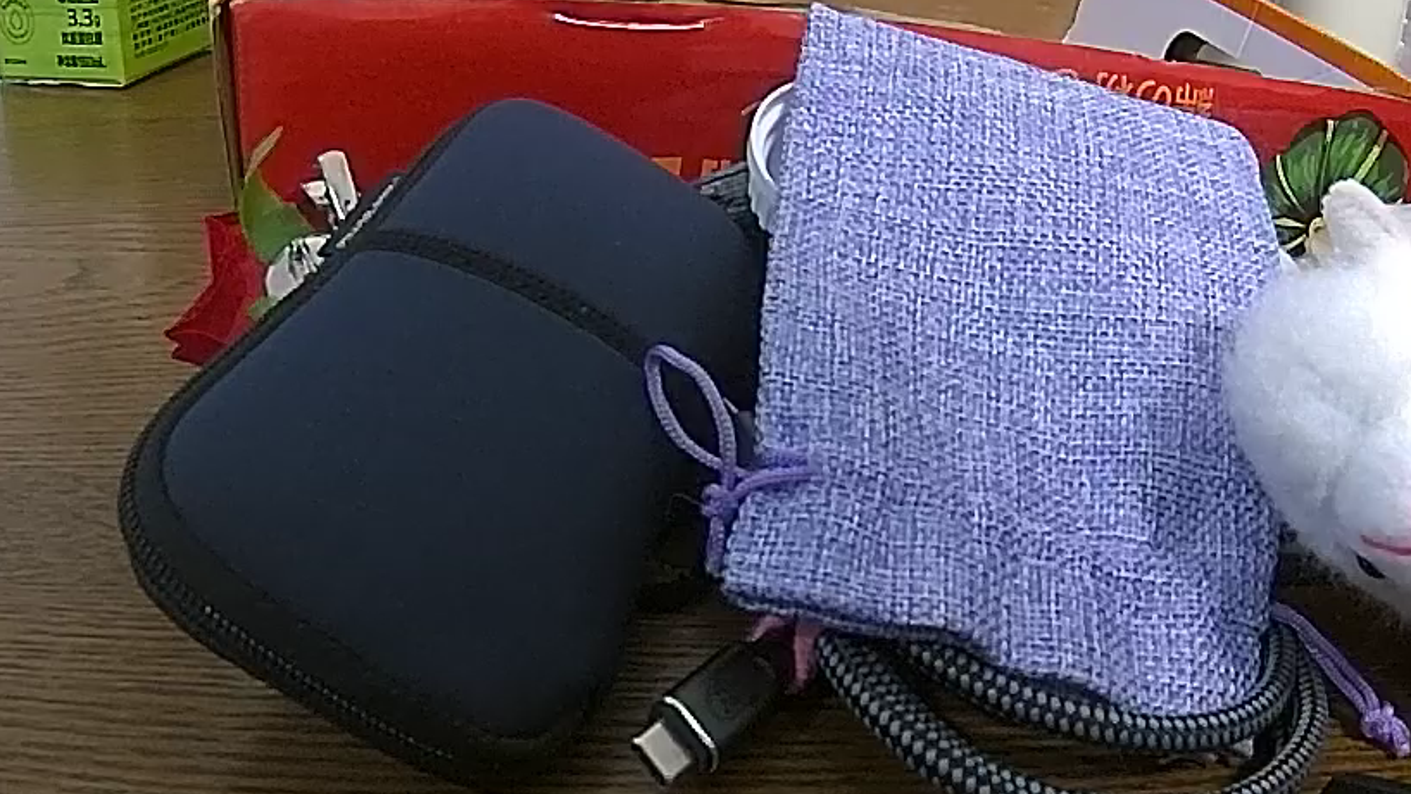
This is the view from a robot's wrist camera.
Q: With the gripper opened to 3 cm, will the dark zip pouch fit between the fingers? Return a boolean.
A: False
